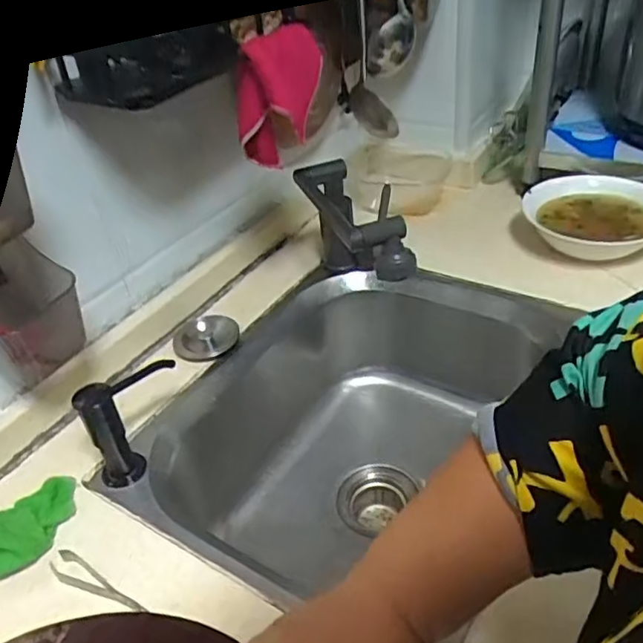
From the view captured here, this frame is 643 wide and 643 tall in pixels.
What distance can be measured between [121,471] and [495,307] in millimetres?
513

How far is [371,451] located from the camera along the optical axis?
88.3 centimetres

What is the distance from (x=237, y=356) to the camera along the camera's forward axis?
2.598ft

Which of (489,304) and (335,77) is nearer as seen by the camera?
(489,304)

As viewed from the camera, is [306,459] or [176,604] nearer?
[176,604]

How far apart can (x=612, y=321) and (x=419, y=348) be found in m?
0.593

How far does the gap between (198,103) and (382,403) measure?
50.2cm

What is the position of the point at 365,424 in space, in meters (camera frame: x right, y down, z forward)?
(0.067, 0.156, 0.899)

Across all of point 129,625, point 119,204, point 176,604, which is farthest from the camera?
point 119,204

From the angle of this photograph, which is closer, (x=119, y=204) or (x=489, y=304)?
(x=119, y=204)

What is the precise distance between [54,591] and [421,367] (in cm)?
61.5

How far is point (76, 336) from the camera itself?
60.7 centimetres

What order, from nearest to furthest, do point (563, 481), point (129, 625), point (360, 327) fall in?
point (563, 481) < point (129, 625) < point (360, 327)

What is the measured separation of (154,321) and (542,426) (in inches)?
22.69

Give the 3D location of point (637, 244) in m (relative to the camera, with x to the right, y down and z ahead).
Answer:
(0.414, -0.101, 0.777)

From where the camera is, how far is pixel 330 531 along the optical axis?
76.1 centimetres

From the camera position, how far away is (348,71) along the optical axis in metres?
0.960

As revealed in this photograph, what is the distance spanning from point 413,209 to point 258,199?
307mm

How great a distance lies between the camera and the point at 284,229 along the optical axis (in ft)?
3.278

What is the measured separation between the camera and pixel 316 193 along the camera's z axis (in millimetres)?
748

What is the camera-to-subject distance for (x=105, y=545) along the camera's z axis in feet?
1.808

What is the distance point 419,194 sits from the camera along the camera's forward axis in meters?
1.026

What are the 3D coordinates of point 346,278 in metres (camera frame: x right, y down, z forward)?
(0.037, -0.064, 0.877)
